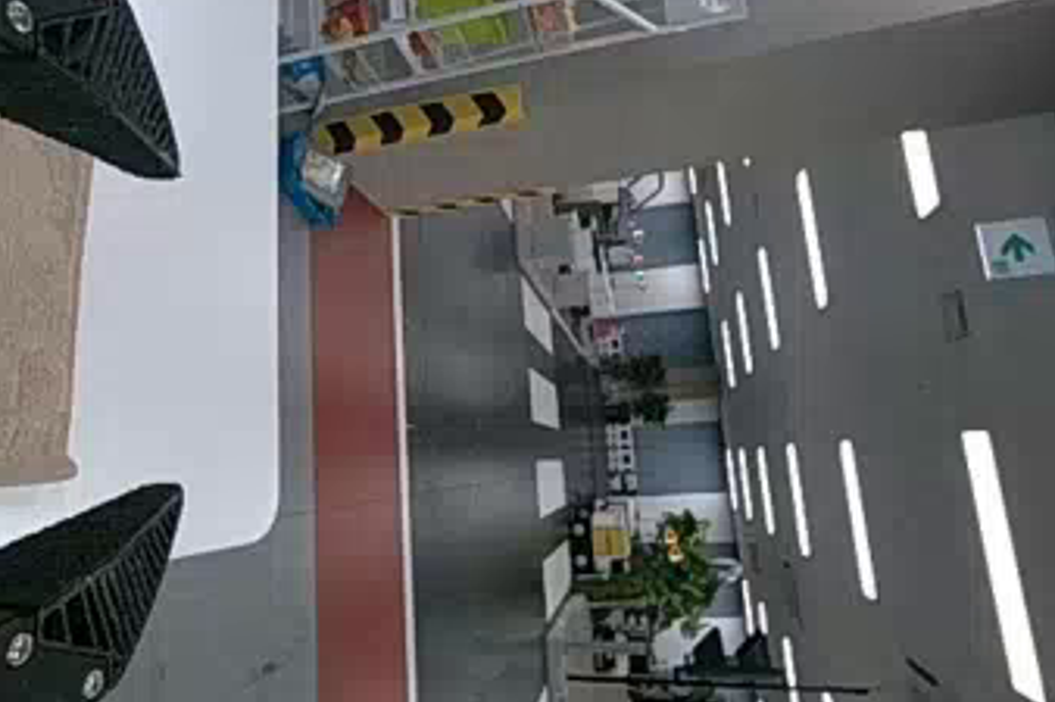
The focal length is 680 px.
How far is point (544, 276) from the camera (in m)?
8.126
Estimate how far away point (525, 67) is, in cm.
226.7
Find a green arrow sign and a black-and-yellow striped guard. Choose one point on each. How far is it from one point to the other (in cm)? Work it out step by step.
Green arrow sign: at (1015, 248), depth ≈ 258.8 cm
Black-and-yellow striped guard: at (426, 117), depth ≈ 240.9 cm
Gap across the image ≈ 231.3 cm
Depth gap = 258.8 - 240.9 = 17.9 cm
Straight-line distance = sqrt(gap across the image^2 + depth gap^2) = sqrt(231.3^2 + 17.9^2) = 232.0 cm
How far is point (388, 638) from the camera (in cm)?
278.8
